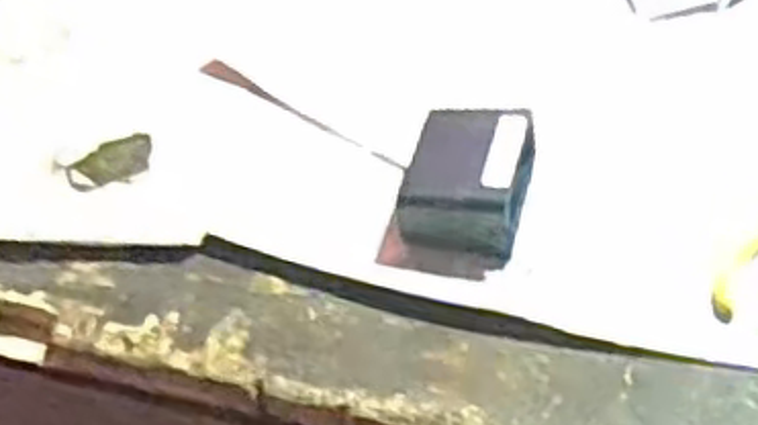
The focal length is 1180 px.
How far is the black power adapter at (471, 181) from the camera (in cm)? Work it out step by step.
Edge pixels: (507, 109), (466, 269)
Real size ≈ 6.0 cm
Size in pixels = √((507 - 466)² + (269 - 109)²) = 165 px
Distance from the camera = focal length · real size / size in pixels = 1180 · 6.0 / 165 = 42.9 cm
